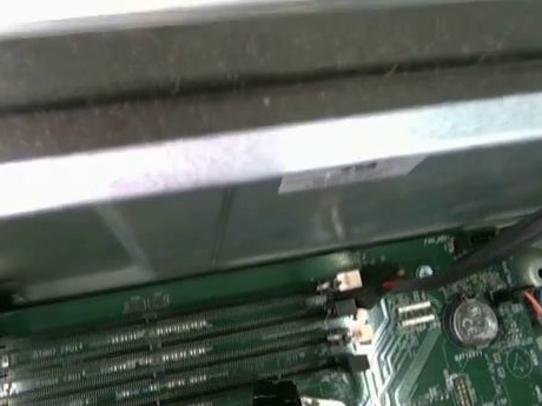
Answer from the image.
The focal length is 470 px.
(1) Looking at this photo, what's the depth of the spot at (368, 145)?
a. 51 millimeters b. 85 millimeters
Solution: a
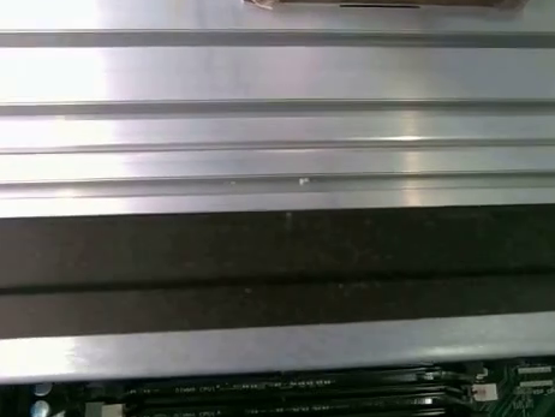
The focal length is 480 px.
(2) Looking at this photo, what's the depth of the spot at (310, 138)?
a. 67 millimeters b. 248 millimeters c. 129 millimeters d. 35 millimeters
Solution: b
